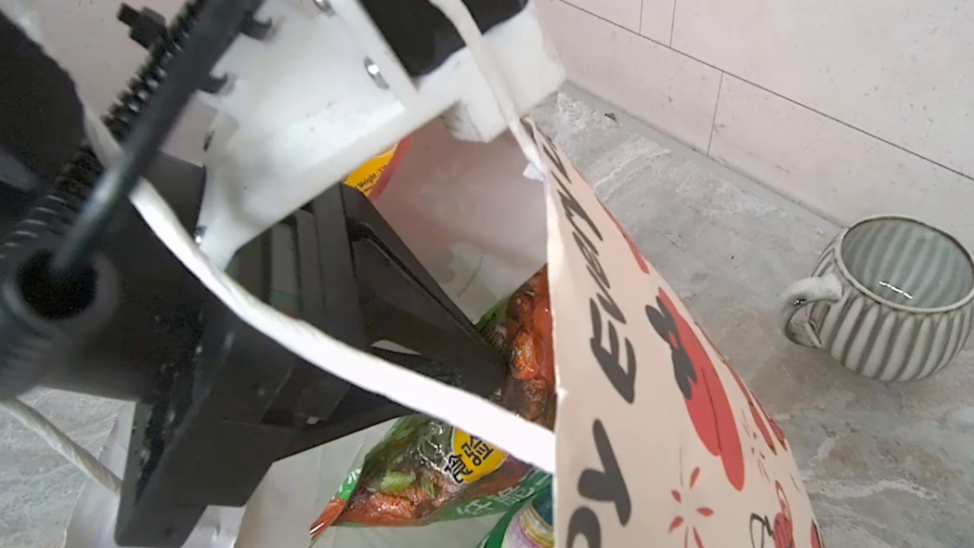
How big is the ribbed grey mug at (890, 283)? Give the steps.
True size ≈ 10.9 cm
Edge pixels: (849, 368), (921, 222)
Apparent size = √((921 − 849)² + (368 − 222)²) = 163 px
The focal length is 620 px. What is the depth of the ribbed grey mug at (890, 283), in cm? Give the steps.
Distance = focal length × true size / apparent size = 620 × 10.9 / 163 = 41.5 cm
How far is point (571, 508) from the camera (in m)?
0.09
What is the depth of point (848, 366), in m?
0.42
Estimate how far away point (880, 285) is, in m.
0.46
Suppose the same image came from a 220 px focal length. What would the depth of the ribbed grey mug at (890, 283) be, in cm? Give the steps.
Distance = focal length × true size / apparent size = 220 × 10.9 / 163 = 14.7 cm
